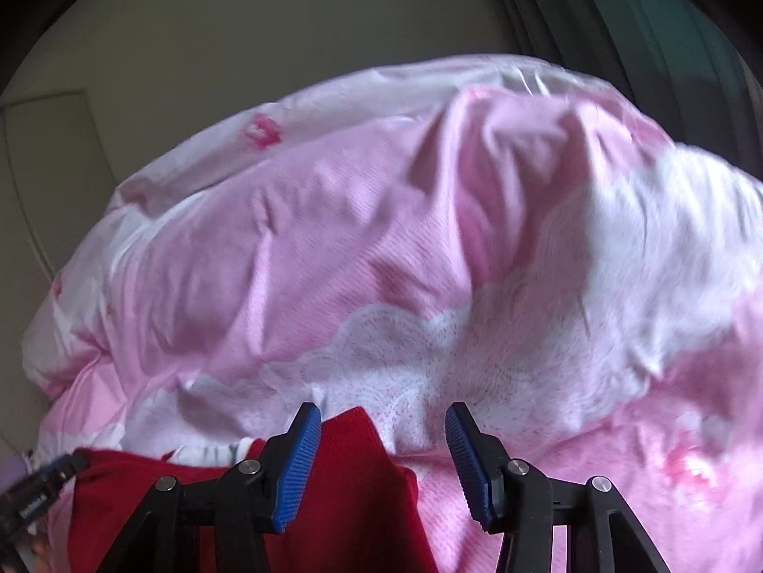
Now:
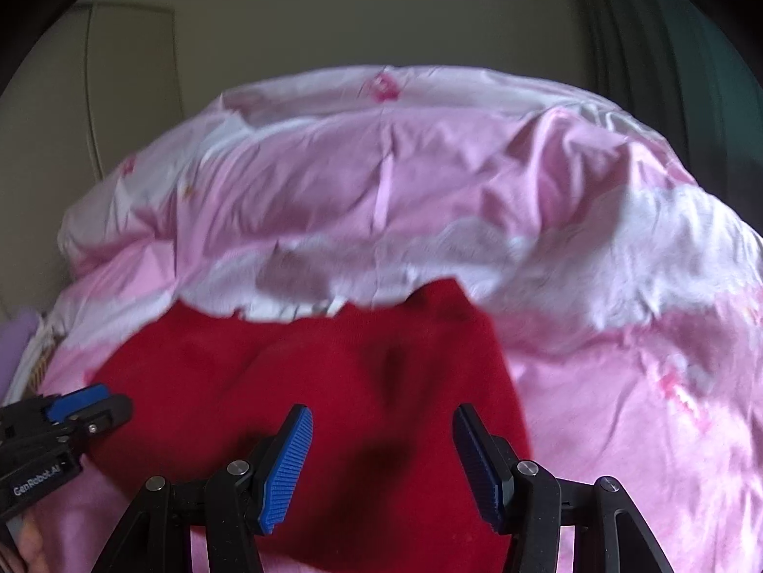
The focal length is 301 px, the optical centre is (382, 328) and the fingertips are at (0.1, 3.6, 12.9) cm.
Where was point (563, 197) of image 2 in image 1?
[497, 227]
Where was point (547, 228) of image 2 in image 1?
[481, 284]
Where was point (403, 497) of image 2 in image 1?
out of view
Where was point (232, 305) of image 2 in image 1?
[163, 447]
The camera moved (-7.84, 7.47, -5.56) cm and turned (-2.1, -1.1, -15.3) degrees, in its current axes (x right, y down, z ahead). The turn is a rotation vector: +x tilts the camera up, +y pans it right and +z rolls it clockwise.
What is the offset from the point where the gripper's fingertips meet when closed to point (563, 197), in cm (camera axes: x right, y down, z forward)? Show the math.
Match in image 1: (497, 227)
Lens distortion: too large to triangulate
Depth ≈ 22.5 cm
Right of the camera ≈ 17.0 cm
Down from the camera ≈ -12.3 cm
Offset = (right, down, depth) - fingertips = (17.0, -12.3, 22.5) - (0.1, 3.6, 12.9) = (16.9, -15.9, 9.6) cm
Would closing now pinch that exact spot? no
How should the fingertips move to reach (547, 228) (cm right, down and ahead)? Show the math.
Match in image 1: (481, 284)
Lens distortion: too large to triangulate
Depth ≈ 23.3 cm
Right of the camera ≈ 15.0 cm
Down from the camera ≈ -9.1 cm
Offset = (right, down, depth) - fingertips = (15.0, -9.1, 23.3) - (0.1, 3.6, 12.9) = (14.9, -12.7, 10.4) cm
Would closing now pinch that exact spot? no
